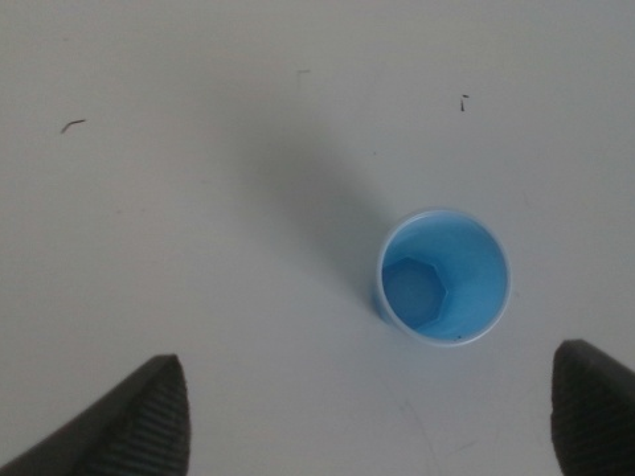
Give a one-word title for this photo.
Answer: Cup
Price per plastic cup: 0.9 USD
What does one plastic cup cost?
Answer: 0.9 USD
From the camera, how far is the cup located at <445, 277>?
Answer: 0.367 m.
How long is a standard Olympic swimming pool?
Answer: 50 metres
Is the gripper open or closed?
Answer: It is open.
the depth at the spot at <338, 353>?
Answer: 0.362 m.
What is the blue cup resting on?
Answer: The blue cup is on a plain, light grey surface.
